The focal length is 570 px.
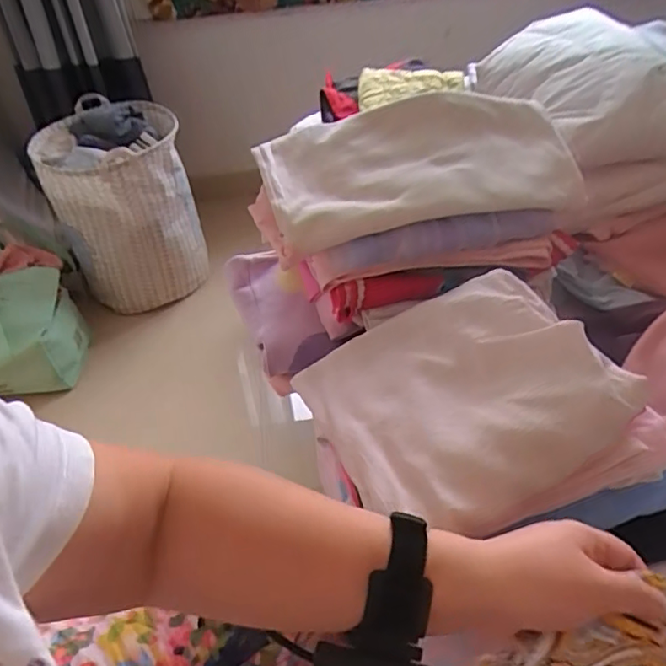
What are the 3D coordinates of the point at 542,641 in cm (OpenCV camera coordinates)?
(12.1, 17.9, 33.1)

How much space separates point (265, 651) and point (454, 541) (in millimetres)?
274

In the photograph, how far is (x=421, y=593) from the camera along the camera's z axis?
322mm

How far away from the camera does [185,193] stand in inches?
64.38

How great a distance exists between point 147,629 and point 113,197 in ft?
3.971

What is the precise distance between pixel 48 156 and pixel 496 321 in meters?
1.413

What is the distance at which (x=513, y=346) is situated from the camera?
498 mm

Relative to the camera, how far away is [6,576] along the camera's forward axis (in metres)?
0.199

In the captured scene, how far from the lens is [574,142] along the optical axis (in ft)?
2.592

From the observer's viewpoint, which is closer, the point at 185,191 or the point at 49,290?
the point at 49,290

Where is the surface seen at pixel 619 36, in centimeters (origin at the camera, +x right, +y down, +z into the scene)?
(45.3, -46.9, 90.5)

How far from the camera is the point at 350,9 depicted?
1.546 meters

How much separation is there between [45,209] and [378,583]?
1736mm

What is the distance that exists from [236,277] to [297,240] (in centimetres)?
19.5

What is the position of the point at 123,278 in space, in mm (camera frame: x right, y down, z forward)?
(-608, -158, 1662)

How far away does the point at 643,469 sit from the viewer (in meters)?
0.486

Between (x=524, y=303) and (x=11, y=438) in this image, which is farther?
(x=524, y=303)

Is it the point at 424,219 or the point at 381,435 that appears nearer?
the point at 381,435

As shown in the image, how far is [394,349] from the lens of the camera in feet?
1.819

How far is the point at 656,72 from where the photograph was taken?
787 millimetres

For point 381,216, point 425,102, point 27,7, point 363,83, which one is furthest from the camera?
point 27,7

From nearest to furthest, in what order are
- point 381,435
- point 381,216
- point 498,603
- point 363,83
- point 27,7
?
point 498,603 → point 381,435 → point 381,216 → point 363,83 → point 27,7

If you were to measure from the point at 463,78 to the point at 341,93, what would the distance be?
28.8cm
